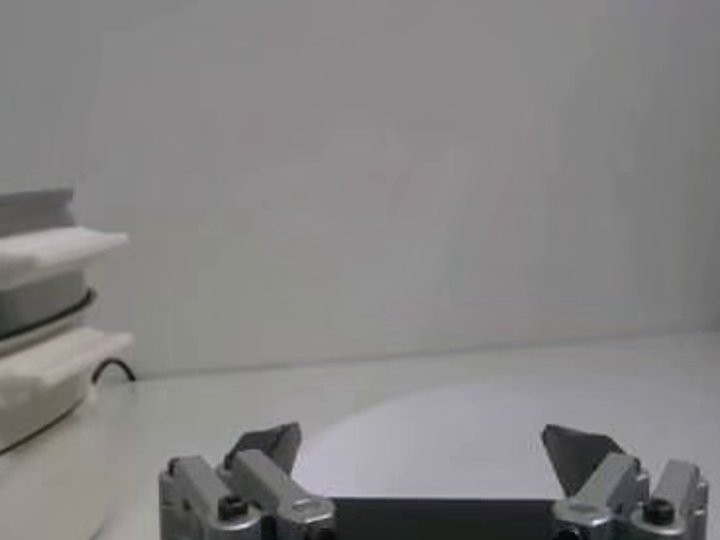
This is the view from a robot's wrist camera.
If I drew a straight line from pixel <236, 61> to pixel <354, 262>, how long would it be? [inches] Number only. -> 9
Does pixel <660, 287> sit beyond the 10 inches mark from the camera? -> Yes
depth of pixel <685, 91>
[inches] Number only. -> 25
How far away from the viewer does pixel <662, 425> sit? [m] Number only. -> 0.45
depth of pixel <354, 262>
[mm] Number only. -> 698
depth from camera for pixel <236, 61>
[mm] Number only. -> 676
